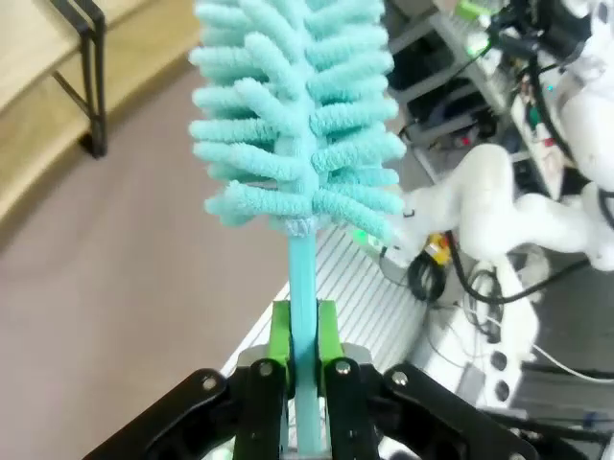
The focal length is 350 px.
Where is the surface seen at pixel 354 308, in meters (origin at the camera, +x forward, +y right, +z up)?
(0.900, 0.120, -0.191)

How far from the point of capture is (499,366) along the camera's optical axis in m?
1.067

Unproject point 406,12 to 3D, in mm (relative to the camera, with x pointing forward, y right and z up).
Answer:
(2293, 770, 1763)

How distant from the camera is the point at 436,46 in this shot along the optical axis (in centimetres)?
197.9

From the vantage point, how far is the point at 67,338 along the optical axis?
0.447 metres

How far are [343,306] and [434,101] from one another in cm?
158.6

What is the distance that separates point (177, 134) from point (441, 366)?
2.950 feet

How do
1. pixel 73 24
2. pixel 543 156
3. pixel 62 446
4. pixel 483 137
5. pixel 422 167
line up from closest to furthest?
pixel 73 24
pixel 62 446
pixel 543 156
pixel 422 167
pixel 483 137

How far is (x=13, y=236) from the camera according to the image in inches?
16.24

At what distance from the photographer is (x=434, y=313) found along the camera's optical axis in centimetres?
102.4

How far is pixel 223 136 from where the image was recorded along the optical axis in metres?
0.101

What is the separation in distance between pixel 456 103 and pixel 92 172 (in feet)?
7.135

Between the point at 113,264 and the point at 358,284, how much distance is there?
0.610m

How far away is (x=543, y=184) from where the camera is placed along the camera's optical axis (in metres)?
1.560

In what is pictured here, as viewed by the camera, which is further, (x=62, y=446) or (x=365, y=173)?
(x=62, y=446)

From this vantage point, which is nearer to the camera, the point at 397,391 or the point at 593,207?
the point at 397,391

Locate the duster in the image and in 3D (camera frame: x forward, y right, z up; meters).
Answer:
(298, 126), at (0.097, -0.003, 0.031)

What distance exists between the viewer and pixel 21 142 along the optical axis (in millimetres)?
309
